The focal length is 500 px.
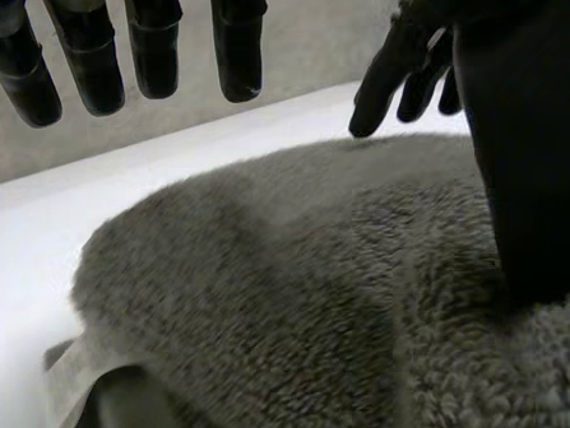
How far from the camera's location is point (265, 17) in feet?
2.512

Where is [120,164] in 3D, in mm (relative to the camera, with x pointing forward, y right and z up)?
(594, -197, 59)

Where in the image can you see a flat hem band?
(86, 371)

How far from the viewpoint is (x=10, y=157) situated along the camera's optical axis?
0.596 metres

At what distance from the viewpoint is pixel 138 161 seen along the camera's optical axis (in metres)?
0.599

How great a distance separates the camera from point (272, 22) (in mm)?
774

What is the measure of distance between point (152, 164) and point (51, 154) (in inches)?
6.18

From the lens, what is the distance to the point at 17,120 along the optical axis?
59.3 centimetres

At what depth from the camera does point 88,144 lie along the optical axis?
2.128 feet

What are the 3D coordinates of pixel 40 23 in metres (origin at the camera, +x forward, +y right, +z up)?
(0.587, -0.289, 0.225)

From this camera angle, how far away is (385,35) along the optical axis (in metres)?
0.908

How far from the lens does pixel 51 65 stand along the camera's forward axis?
1.977 feet
